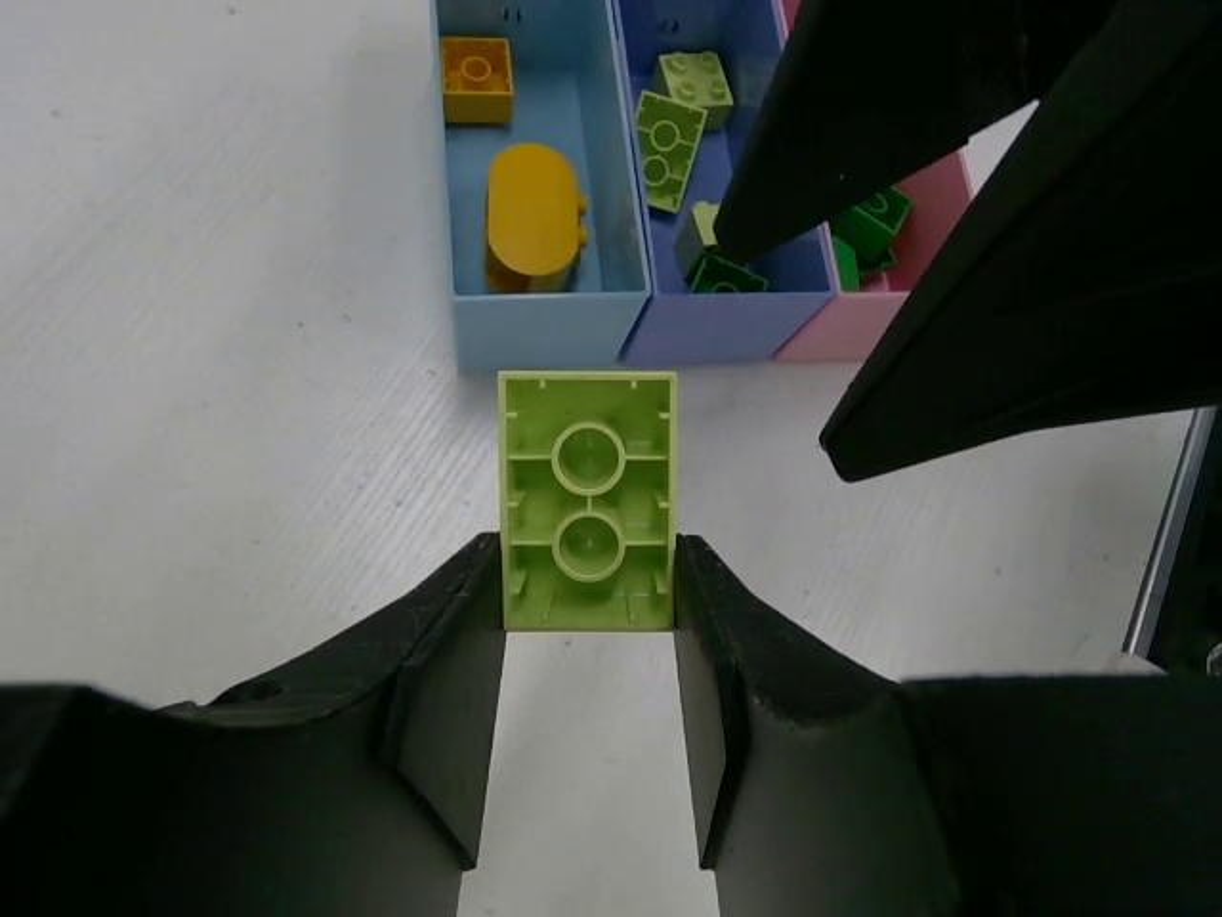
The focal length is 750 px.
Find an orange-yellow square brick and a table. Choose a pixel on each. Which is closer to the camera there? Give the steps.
Orange-yellow square brick: pixel (478, 69), depth ≈ 34.8 cm
Table: pixel (228, 383), depth ≈ 31.1 cm
Compare the depths: 31.1 < 34.8
Closer to the camera: table
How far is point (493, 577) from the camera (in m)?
0.129
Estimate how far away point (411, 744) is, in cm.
8.0
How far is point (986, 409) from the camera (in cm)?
11.6
